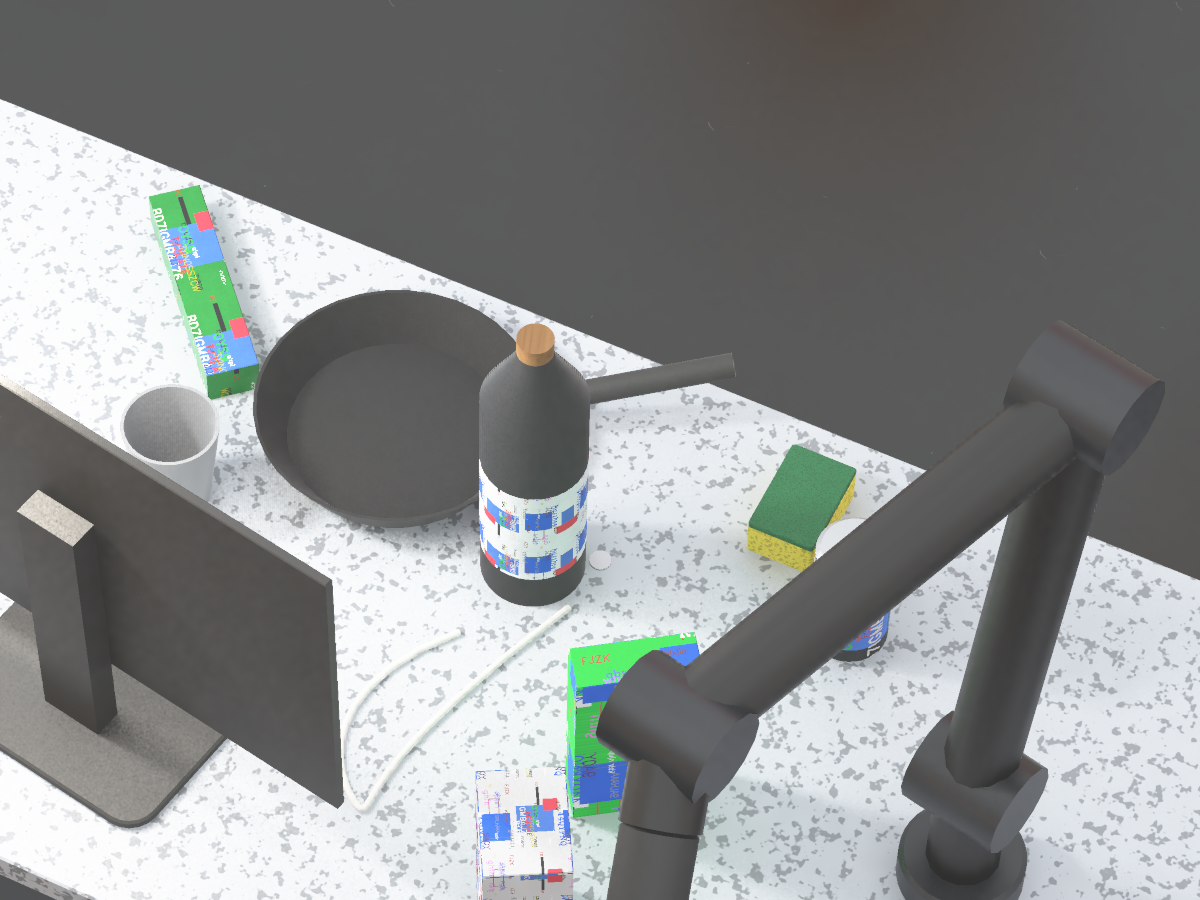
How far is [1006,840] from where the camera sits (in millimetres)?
3550

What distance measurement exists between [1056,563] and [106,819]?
834mm

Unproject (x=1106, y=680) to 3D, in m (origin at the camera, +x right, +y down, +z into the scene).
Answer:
(0.415, 0.189, 3.774)

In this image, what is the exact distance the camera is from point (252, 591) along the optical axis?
134.67 inches

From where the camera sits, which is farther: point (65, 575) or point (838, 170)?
point (838, 170)

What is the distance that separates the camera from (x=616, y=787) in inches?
144.15

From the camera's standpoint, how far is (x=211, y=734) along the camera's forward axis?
3.717 m

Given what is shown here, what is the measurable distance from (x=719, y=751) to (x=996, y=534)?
2.433 ft

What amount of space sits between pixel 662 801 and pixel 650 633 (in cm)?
61.9

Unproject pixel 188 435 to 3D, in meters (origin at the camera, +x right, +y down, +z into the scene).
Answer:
(-0.344, -0.012, 3.849)

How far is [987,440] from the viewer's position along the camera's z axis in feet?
10.522

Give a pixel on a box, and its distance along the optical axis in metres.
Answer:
(204, 292), 3.942 metres

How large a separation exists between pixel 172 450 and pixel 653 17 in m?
1.279

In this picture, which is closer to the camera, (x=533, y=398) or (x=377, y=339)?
(x=533, y=398)

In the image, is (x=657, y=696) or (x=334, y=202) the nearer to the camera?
(x=657, y=696)

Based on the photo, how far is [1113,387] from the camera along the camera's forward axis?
125.65 inches

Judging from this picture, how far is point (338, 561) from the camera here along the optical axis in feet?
12.560

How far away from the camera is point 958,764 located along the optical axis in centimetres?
350.1
